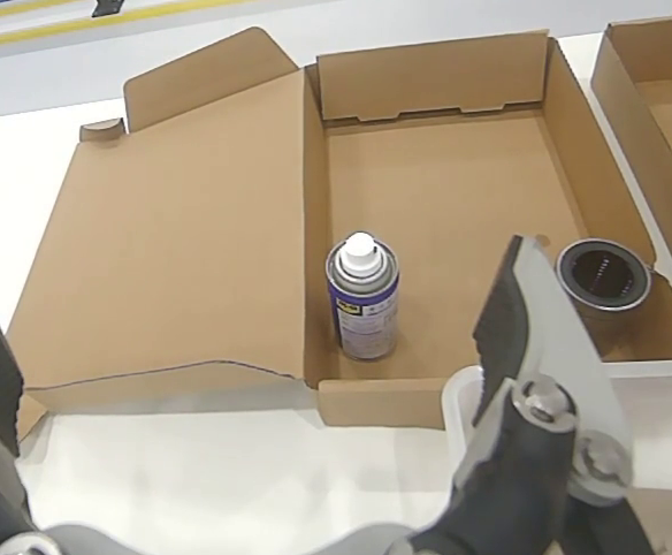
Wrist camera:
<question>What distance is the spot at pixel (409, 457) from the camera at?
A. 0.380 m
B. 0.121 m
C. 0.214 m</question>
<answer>A.</answer>
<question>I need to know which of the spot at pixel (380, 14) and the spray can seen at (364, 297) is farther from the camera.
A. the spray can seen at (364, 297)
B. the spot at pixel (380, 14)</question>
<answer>B.</answer>
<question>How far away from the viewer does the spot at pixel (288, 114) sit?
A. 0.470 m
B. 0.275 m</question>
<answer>A.</answer>
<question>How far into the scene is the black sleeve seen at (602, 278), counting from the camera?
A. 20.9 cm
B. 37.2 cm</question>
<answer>B.</answer>
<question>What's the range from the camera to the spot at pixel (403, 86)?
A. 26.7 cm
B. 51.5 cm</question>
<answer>B.</answer>
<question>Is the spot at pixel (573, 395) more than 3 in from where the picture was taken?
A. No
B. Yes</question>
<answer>B.</answer>
